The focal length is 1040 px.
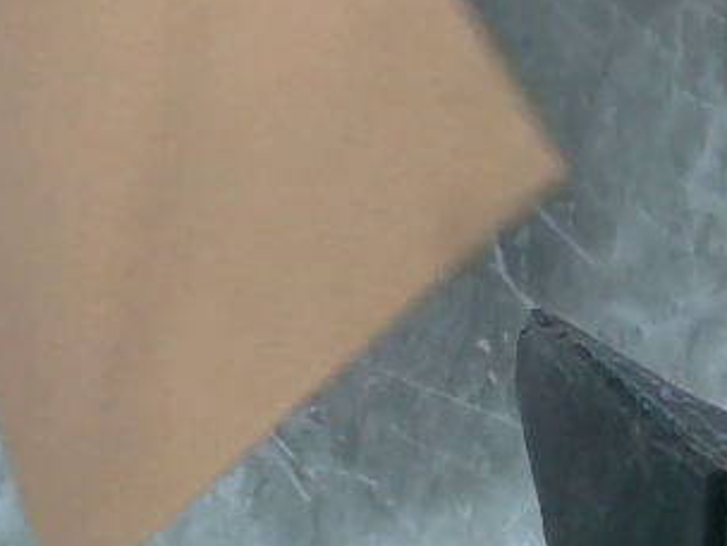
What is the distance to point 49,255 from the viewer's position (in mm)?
320

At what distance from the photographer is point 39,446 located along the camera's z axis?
33.3 cm

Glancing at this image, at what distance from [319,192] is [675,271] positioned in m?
0.233

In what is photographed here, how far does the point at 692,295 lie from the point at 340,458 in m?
0.162

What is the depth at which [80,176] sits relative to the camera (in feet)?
0.983

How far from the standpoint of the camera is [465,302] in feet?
1.457

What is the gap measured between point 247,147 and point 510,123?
0.078 m

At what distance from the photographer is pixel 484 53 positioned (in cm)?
18.3

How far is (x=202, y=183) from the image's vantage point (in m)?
0.252

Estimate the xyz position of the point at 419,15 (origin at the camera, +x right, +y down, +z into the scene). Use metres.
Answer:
(0.010, -0.048, 0.193)

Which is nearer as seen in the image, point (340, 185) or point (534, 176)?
point (534, 176)

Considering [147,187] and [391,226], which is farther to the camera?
[147,187]

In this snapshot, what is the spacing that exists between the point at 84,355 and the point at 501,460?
0.639 feet

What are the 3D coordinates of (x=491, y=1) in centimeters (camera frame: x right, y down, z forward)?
(5.5, -11.9, 45.0)

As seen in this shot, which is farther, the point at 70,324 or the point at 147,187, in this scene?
the point at 70,324

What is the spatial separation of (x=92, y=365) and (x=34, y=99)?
8.8 cm

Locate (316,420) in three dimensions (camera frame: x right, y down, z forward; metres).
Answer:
(-0.022, 0.065, 0.467)

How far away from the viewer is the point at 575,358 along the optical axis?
0.404 feet

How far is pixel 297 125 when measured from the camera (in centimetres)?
22.3

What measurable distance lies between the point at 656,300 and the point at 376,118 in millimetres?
242

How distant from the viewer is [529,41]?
0.442 metres

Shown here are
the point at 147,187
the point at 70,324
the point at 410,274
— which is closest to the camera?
the point at 410,274

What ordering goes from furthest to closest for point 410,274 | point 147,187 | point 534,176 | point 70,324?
point 70,324 → point 147,187 → point 410,274 → point 534,176
